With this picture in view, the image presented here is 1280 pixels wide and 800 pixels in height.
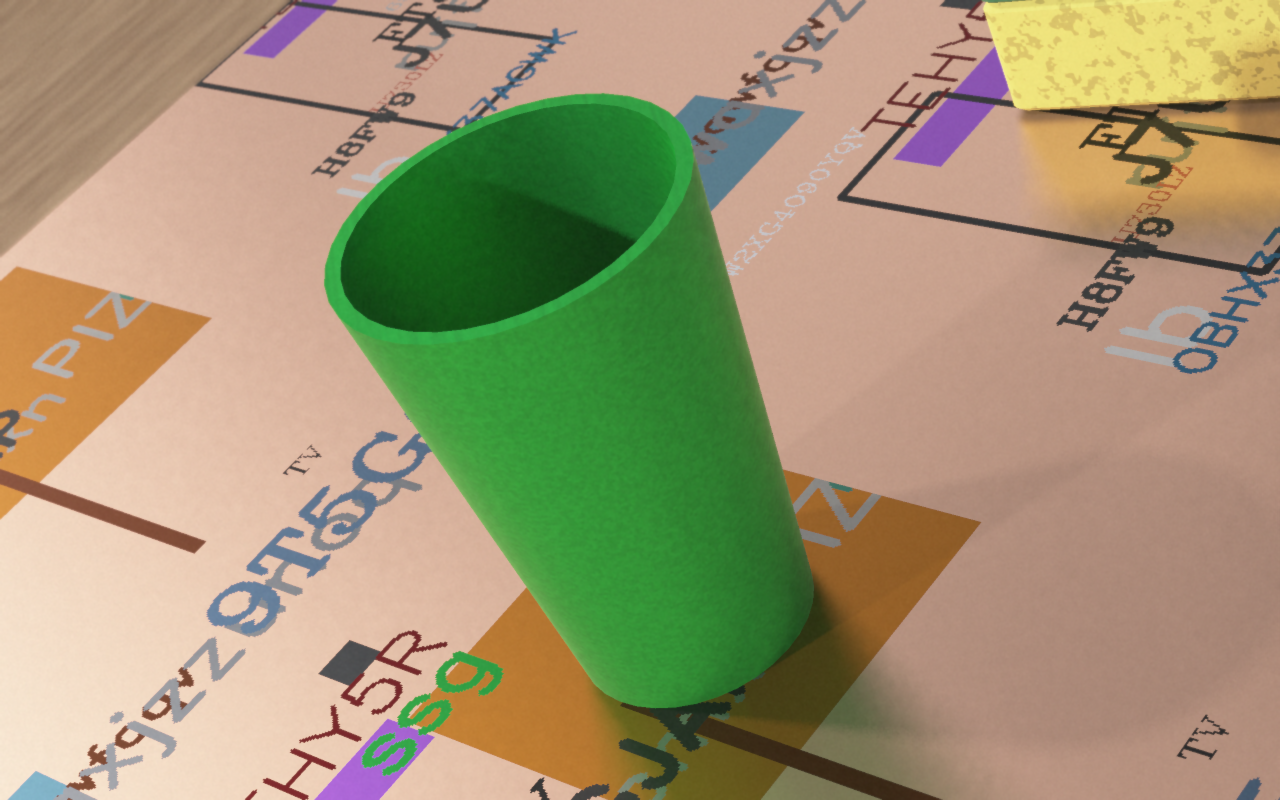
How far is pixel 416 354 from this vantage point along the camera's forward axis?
0.442m

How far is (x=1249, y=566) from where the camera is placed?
1.566ft

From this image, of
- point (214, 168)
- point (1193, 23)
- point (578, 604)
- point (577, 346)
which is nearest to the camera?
point (577, 346)

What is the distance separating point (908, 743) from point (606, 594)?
2.30 inches

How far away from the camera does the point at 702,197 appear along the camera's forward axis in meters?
0.456

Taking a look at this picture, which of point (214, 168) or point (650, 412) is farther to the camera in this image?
point (214, 168)

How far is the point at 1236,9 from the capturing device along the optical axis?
1.849 feet

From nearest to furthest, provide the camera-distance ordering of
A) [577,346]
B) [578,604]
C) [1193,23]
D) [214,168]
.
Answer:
1. [577,346]
2. [578,604]
3. [1193,23]
4. [214,168]

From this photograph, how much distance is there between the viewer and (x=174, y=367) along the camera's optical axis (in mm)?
648

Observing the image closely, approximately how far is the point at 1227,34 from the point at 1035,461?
0.367 feet

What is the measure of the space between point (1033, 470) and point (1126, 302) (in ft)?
0.159

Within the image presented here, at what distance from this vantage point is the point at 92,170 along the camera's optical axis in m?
2.599

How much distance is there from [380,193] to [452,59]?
0.242 m

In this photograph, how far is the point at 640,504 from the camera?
46.4cm

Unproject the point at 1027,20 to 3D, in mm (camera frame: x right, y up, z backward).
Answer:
(83, 81, -586)

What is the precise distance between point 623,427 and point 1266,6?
7.47 inches

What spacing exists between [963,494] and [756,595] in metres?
0.052

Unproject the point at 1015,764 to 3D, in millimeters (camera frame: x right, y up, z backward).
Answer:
(63, -61, -461)

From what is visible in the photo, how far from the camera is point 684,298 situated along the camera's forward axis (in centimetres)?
44.9

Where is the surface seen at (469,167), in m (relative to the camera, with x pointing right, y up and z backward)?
(-0.030, 0.041, -0.488)

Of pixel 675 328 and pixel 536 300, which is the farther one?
pixel 536 300

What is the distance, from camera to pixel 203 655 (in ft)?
1.840
